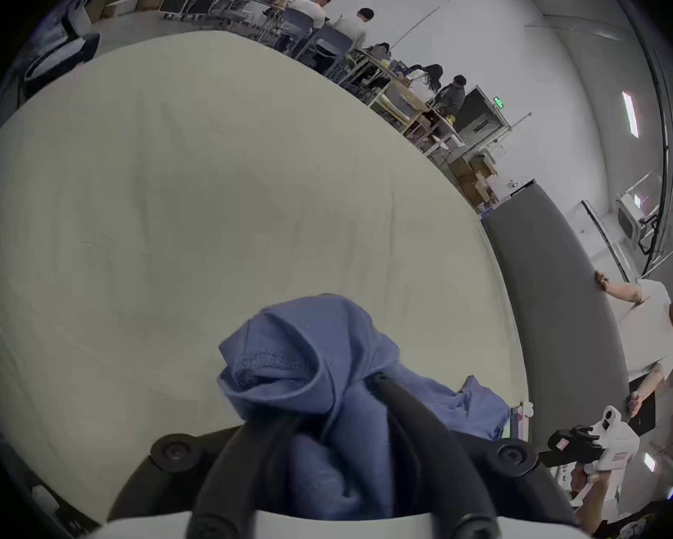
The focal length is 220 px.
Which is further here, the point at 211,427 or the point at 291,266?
the point at 291,266

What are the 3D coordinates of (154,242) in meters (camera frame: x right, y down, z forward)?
(-0.201, -0.030, 0.190)

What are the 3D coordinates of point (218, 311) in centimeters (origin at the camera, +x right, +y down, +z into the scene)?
(-12.3, 4.3, 20.8)

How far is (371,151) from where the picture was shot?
62.3 cm

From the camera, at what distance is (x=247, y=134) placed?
34.6 centimetres

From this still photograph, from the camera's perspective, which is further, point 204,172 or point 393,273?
point 393,273

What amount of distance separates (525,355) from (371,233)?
995 millimetres

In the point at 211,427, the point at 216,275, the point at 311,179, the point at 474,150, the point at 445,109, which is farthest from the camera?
the point at 474,150

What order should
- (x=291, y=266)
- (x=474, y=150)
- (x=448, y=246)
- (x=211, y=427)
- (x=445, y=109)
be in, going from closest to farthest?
(x=211, y=427)
(x=291, y=266)
(x=448, y=246)
(x=445, y=109)
(x=474, y=150)

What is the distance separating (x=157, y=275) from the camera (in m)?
0.181

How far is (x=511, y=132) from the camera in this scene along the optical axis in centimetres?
405.9

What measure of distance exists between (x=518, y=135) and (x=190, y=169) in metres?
7.464

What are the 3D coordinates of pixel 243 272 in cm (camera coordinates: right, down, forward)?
(-10.7, 0.3, 24.2)

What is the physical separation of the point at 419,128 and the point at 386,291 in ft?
13.310

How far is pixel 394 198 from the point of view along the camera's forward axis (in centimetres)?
55.3

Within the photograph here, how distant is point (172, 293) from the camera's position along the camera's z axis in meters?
0.185

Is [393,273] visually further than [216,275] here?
Yes

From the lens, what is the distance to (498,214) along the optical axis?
1189 mm

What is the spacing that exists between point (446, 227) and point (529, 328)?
69.4cm

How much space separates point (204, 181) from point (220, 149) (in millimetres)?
82

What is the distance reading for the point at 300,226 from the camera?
0.322 metres

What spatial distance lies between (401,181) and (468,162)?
6140 millimetres

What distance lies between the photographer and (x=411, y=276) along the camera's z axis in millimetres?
434
